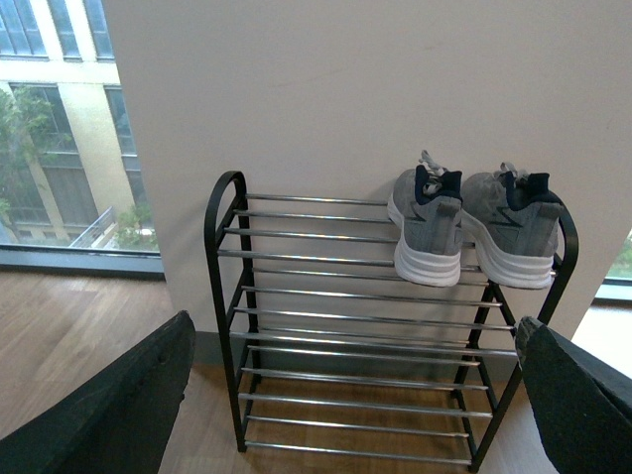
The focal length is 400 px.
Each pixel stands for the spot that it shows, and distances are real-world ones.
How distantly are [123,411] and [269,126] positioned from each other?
0.59 meters

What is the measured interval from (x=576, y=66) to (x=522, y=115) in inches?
3.48

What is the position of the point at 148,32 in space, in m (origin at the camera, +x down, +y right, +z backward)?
(-0.295, -0.242, -0.569)

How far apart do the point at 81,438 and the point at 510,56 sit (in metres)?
0.64

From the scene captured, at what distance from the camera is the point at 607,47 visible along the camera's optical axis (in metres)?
0.53

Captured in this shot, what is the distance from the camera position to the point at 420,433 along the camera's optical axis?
2.646ft

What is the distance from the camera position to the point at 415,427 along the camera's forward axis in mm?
817

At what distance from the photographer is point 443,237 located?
0.45m

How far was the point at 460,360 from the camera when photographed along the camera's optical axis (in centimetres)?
82.6

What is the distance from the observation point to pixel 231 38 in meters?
0.56

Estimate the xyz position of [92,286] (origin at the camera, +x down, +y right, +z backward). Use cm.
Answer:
(14.0, -63.7, -112.0)

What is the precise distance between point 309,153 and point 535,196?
334mm

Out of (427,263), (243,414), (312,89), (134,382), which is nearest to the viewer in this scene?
(134,382)

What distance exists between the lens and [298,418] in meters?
0.83

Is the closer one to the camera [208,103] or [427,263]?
[427,263]

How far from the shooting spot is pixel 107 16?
566 millimetres

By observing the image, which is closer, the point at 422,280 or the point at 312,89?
the point at 422,280

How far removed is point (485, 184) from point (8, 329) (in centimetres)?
117.0

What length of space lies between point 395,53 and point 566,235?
0.33m

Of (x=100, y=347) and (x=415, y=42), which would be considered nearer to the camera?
(x=415, y=42)

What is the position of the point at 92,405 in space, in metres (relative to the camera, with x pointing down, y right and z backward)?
(0.029, -0.038, -0.067)

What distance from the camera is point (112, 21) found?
0.57 m

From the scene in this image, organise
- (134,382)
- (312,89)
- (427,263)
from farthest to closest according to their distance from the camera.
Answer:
1. (312,89)
2. (427,263)
3. (134,382)
